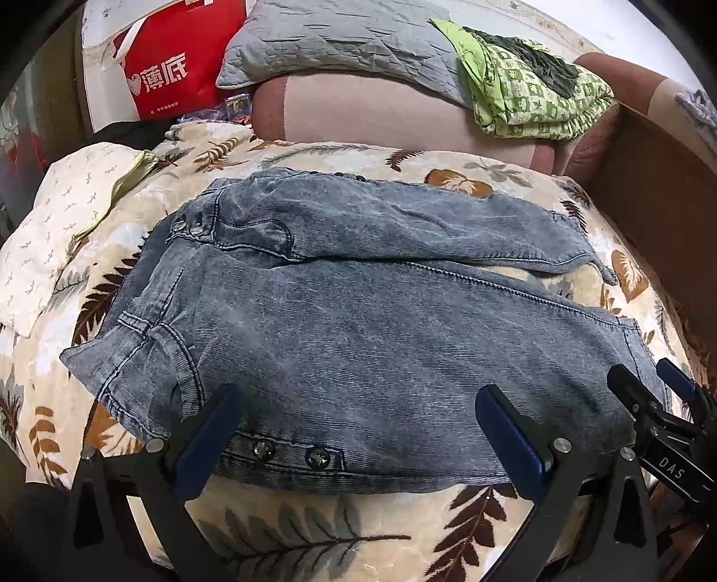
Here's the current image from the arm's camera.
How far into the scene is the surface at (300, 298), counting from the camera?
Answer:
From the viewpoint of this photo, the surface at (300, 298) is 22 cm away.
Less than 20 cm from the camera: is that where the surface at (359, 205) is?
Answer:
No
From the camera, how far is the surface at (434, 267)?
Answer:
The camera sees the surface at (434, 267) at a depth of 26 cm.
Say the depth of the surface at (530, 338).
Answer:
The distance between the lens and the surface at (530, 338) is 22 cm.
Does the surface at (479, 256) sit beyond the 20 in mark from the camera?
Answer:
No
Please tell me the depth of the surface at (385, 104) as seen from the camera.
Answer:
Measured from the camera, the surface at (385, 104) is 48 cm away.
